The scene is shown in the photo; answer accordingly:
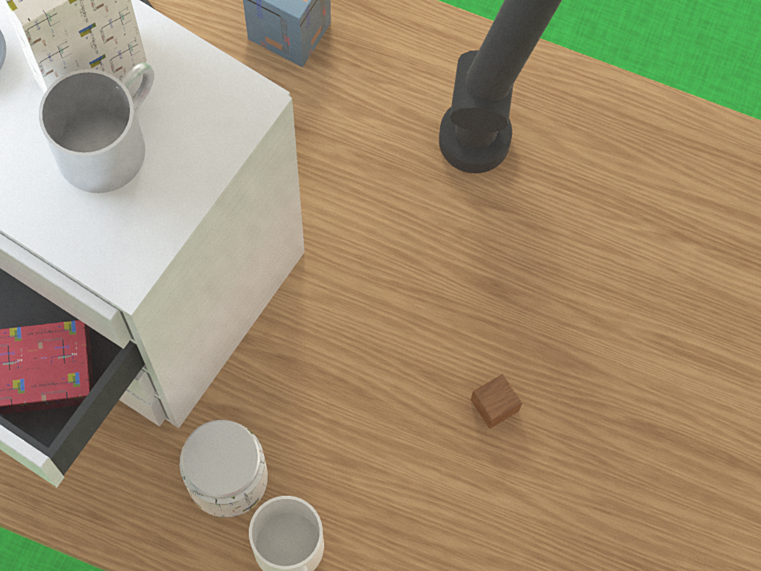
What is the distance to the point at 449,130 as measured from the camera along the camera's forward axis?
191.4 centimetres

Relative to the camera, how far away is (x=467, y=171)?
192.8 cm

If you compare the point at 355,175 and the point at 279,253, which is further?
the point at 355,175

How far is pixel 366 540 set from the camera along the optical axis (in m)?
1.799

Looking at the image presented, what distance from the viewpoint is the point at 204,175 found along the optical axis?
1483mm

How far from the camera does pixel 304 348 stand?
6.121 ft

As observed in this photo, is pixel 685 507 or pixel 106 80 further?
pixel 685 507

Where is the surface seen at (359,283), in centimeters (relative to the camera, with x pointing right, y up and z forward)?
(-2.4, 0.2, 189.1)

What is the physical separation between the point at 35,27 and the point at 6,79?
0.166 metres

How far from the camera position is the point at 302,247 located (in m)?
1.882

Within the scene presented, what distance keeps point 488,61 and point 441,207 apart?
258mm

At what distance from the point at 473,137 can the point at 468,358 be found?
24.8 centimetres

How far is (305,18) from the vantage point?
187.6 cm

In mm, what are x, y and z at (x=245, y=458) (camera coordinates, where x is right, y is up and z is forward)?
(-139, -178, 1720)

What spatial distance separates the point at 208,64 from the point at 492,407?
0.520 meters

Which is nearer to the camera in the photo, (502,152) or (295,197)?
(295,197)

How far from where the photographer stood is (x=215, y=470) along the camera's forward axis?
1.716 meters
